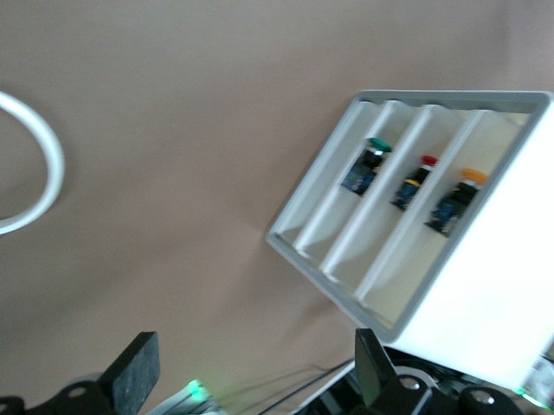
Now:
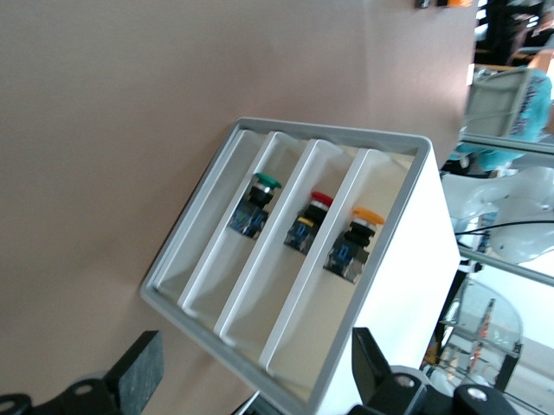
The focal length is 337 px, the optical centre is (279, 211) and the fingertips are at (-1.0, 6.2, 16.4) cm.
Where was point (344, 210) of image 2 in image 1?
[450, 170]
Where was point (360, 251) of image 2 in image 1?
[463, 209]
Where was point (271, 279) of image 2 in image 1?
[375, 234]
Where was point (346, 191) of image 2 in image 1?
[452, 151]
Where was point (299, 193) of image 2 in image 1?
[410, 156]
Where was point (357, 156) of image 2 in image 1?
[468, 117]
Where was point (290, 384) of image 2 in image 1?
[378, 316]
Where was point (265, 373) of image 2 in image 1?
[358, 304]
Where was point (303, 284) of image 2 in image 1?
[401, 234]
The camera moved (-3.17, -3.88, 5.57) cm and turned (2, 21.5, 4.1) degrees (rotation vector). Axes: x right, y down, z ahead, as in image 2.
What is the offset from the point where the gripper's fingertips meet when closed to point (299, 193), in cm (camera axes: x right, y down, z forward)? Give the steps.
Match in image 1: (410, 156)
Lens distortion: small
Without the rotation = (410, 156) rotated by (-2, -21.5, -4.1) degrees = (274, 167)
Shift in y = 167 - 193 = -26 px
Pixels from centre = 167 - 211 = -44 px
Depth = (focal length * move down - pixels from centre * move ahead) / shift = (337 * (-3.88) - (-44) * 5.57) / (-26) = (-1307.56 - (-245.08)) / (-26) = -1062.48 / (-26) = 40.9 cm
Right of the camera = (x - centre x) * depth / focal length = (299 - 279) * 40.9 / 337 = 2.4 cm
Down from the camera = (y - centre y) * depth / focal length = (193 - 211) * 40.9 / 337 = -2.2 cm
From the fingertips = (right, down, depth) - fingertips = (2.4, -2.2, 40.9) - (-1.0, 6.2, 16.4) = (3.4, -8.4, 24.5) cm
If I closed now, would that point be between the fingertips? no
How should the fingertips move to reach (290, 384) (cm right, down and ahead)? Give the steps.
Match in image 1: (378, 316)
Lens distortion: small
Without the rotation = (378, 316) rotated by (-2, -21.5, -4.1) degrees = (257, 322)
Shift in y = 322 - 384 = -62 px
Pixels from centre = 322 - 211 = 111 px
Depth = (focal length * move down - pixels from centre * move ahead) / shift = (337 * (-3.88) - 111 * 5.57) / (-62) = (-1307.56 - 618.27) / (-62) = -1925.83 / (-62) = 31.1 cm
Right of the camera: about 1.0 cm
Down from the camera: about 16.2 cm
From the fingertips = (right, down, depth) - fingertips = (1.0, 16.2, 31.1) - (-1.0, 6.2, 16.4) = (2.0, 10.0, 14.7) cm
If I closed now, would that point be between the fingertips? no
